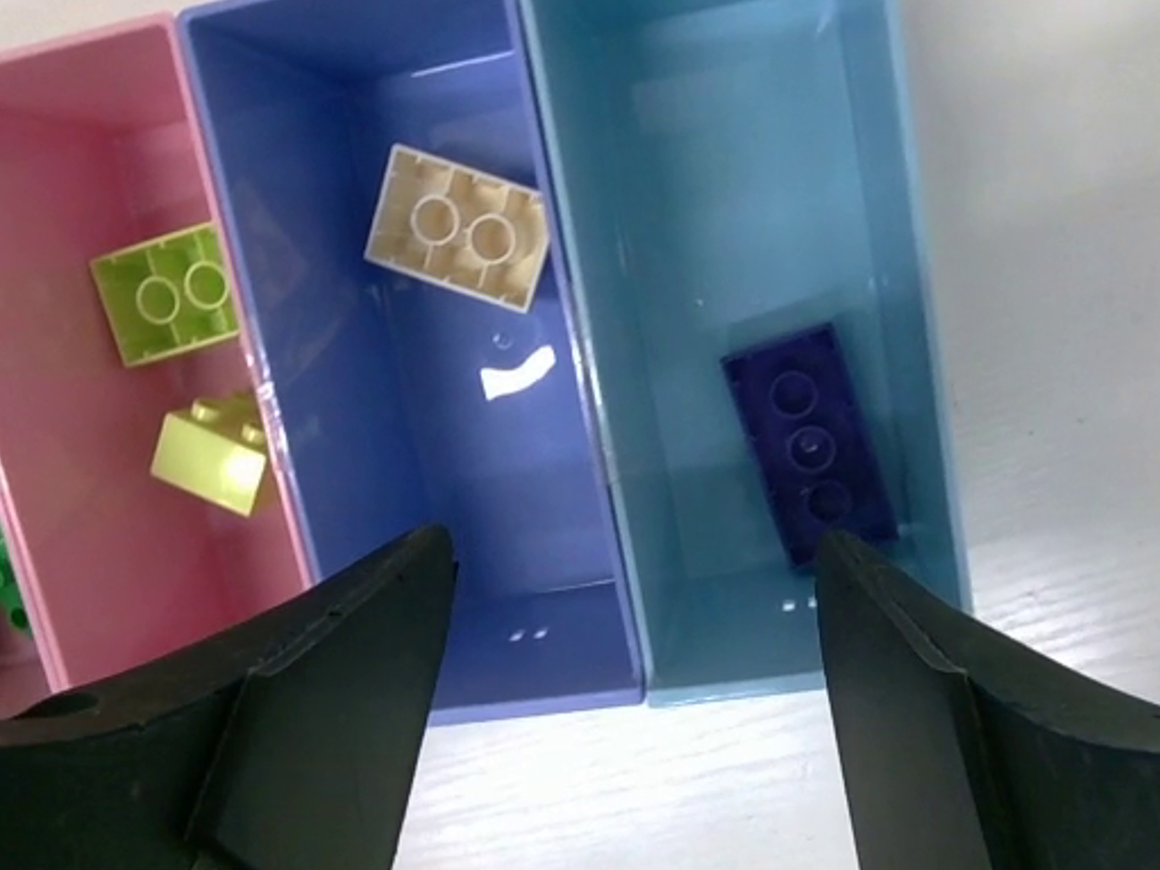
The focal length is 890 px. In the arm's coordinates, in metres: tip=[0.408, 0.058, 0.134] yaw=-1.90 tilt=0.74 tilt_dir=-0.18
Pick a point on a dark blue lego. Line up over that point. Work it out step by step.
Dark blue lego: pixel (809, 430)
Where the gripper would land: (703, 446)
Error right in the picture ~ 0.030 m
Error up in the picture ~ 0.007 m
Picture right, in the arm's axes = (cos(yaw), sin(yaw)) = (cos(-1.90), sin(-1.90)) = (-0.323, -0.946)
Picture up, in the arm's axes = (-sin(yaw), cos(yaw)) = (0.946, -0.323)
Move = error right * picture right + error up * picture up = 0.030 * (-0.323, -0.946) + 0.007 * (0.946, -0.323) = (-0.003, -0.031) m
Goal = tip + move = (0.408, 0.058) + (-0.003, -0.031) = (0.405, 0.027) m
Length of the move = sqrt((-0.003)**2 + (-0.031)**2) = 0.031 m
Lined up already (within 0.02 m)? 0.031 >= 0.02, so no
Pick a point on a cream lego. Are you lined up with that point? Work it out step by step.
Cream lego: pixel (459, 228)
Where the gripper would land: (703, 446)
Error right in the picture ~ -0.063 m
Error up in the picture ~ 0.061 m
Picture right, in the arm's axes = (cos(yaw), sin(yaw)) = (cos(-1.90), sin(-1.90)) = (-0.323, -0.946)
Picture up, in the arm's axes = (-sin(yaw), cos(yaw)) = (0.946, -0.323)
Move = error right * picture right + error up * picture up = -0.063 * (-0.323, -0.946) + 0.061 * (0.946, -0.323) = (0.078, 0.040) m
Goal = tip + move = (0.408, 0.058) + (0.078, 0.040) = (0.486, 0.098) m
Length of the move = sqrt(0.078**2 + 0.040**2) = 0.088 m
Lined up (within 0.02 m)? 0.088 >= 0.02, so no
